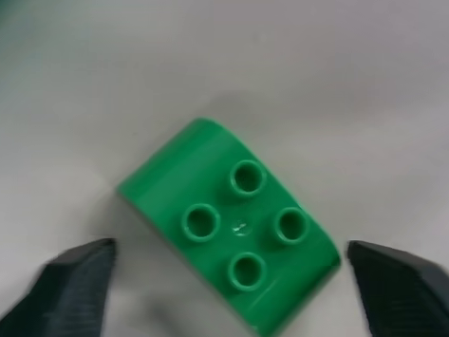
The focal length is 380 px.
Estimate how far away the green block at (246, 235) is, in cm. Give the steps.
Physical size ≈ 5.7 cm
Opposite edges: (162, 148), (307, 298)
Size in the image = sqrt((307 - 162)^2 + (298 - 148)^2) = 209 px
Depth = focal length * physical size / size in the image = 380 * 5.7 / 209 = 10.4 cm
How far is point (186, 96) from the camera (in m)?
0.11
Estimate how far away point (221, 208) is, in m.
0.10
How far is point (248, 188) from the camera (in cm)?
10.0
